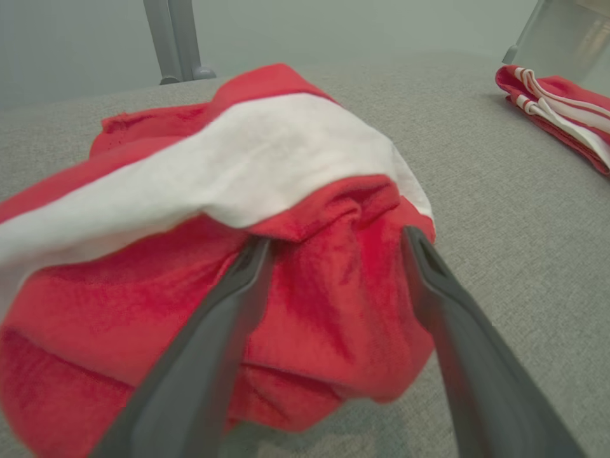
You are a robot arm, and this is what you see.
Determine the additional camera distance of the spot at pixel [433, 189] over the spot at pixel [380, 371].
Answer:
The spot at pixel [433, 189] is 124 mm farther back.
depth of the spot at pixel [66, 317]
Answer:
I'd estimate 89 mm.
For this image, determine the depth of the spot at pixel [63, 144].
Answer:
I'd estimate 208 mm.
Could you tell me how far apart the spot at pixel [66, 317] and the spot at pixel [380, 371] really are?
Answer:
roughly 90 mm
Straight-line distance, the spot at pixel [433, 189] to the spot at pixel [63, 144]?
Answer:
252 mm or so.
